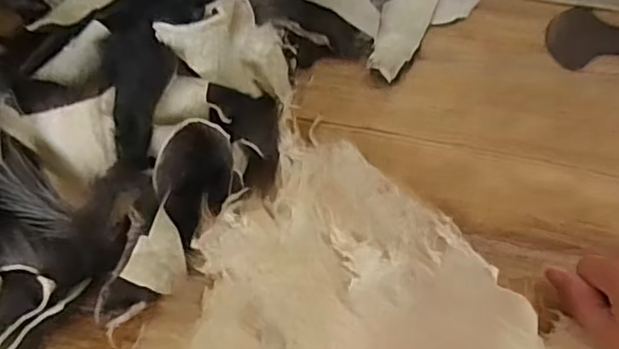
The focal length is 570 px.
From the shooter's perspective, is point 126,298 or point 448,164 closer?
point 126,298

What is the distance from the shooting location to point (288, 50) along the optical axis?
1.688 ft

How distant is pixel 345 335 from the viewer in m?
0.344

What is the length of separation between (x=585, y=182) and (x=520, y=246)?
0.295ft

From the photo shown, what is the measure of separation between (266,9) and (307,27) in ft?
0.430

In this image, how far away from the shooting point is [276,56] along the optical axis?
48.1 cm

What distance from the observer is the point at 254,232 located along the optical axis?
1.259 ft

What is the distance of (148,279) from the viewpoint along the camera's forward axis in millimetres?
372

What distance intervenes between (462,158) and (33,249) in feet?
1.001

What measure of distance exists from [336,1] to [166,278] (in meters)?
0.330

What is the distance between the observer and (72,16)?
1.431ft

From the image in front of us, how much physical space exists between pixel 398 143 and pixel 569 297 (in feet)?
0.633

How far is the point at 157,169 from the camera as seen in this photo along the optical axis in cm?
38.7

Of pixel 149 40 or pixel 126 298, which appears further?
pixel 149 40

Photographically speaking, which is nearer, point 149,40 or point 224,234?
point 224,234

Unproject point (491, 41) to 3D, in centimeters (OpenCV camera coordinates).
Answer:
(19.1, -13.9, 56.3)

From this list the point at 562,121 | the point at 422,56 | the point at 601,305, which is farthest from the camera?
the point at 422,56

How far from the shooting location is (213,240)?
0.370 m

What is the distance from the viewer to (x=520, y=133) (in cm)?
47.4

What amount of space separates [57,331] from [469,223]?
273 millimetres

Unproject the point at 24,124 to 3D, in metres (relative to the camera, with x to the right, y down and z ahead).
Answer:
(-0.188, -0.035, 0.414)

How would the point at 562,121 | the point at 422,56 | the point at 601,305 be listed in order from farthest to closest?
the point at 422,56 → the point at 562,121 → the point at 601,305

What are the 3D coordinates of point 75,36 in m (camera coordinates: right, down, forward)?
(-0.167, -0.102, 0.437)
